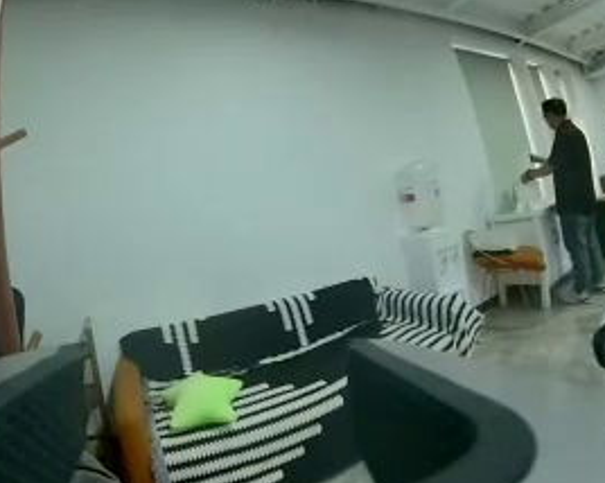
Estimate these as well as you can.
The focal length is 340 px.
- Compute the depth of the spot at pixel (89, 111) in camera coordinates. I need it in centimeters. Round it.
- approx. 159 centimeters
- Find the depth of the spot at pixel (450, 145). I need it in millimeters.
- approx. 3029 millimeters
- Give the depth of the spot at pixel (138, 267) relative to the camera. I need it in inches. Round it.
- approx. 68 inches
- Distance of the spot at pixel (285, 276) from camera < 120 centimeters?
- no
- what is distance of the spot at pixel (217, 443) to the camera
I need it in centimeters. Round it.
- approx. 123 centimeters
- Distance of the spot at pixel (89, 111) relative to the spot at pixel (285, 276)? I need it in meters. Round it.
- approx. 1.56 meters
